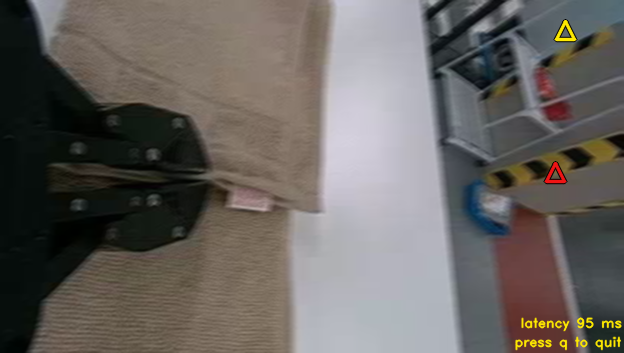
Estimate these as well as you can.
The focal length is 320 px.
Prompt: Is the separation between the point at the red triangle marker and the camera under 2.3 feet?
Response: No.

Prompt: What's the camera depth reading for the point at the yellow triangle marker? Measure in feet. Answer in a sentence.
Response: The camera is 6.1 feet from the point at the yellow triangle marker.

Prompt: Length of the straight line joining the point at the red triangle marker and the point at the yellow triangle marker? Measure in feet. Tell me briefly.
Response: ~2.8 feet

